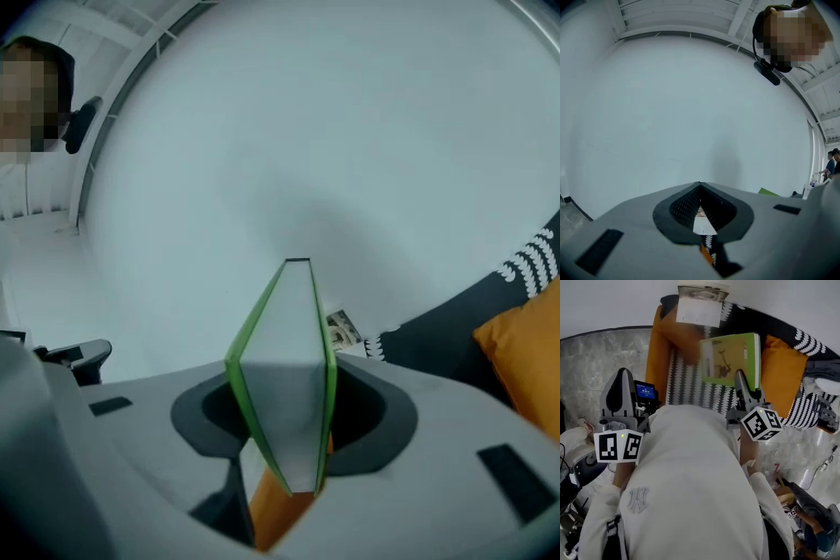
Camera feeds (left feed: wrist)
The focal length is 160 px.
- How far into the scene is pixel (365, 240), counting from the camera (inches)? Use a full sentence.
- The range from the camera to pixel (365, 240) is 15.4 in.
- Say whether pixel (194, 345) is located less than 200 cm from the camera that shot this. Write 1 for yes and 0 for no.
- 1
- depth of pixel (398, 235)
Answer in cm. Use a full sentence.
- Looking through the camera, pixel (398, 235) is about 35.7 cm away.
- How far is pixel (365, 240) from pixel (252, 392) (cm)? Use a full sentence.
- Going straight from pixel (365, 240) to pixel (252, 392) covers 42.9 cm.
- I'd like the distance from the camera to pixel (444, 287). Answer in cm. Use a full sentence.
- In camera coordinates, pixel (444, 287) has a depth of 33.7 cm.
